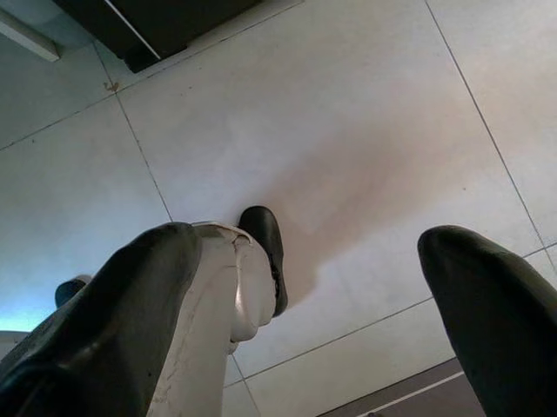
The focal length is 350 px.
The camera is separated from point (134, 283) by 3 inches.
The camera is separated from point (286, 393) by 25 inches.
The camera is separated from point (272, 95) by 25 inches.
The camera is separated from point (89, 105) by 25 inches.
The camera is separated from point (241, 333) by 12 inches.
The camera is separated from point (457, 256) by 3 inches.
